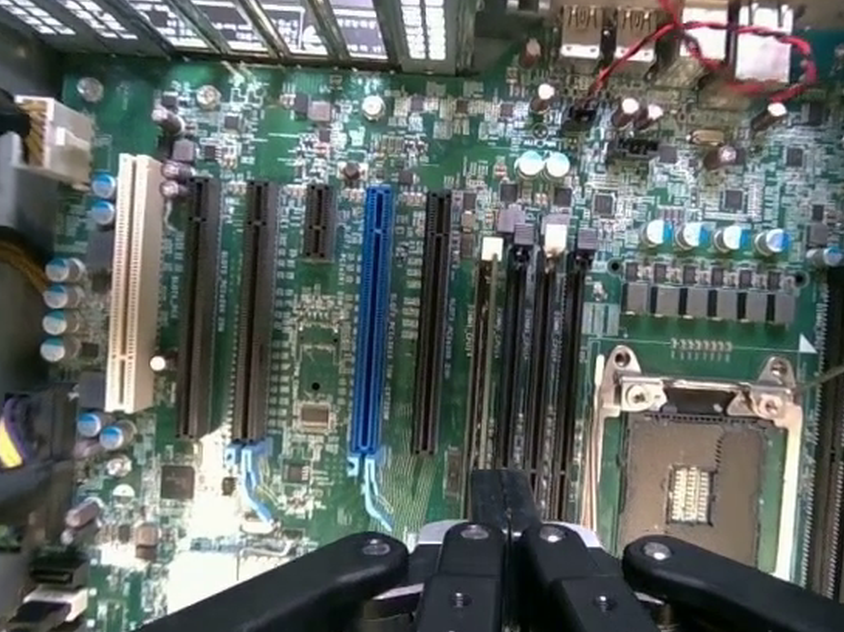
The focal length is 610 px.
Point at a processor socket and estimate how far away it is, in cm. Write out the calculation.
Location: (697, 473)
Endpoints: (620, 458), (799, 467)
Size in pixels = √((799 - 620)² + (467 - 458)²) = 179 px
Real size ≈ 6.5 cm
Depth = focal length · real size / size in pixels = 610 · 6.5 / 179 = 22.2 cm
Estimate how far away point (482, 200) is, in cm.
21.2
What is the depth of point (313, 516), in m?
0.214
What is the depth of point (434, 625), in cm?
8.0
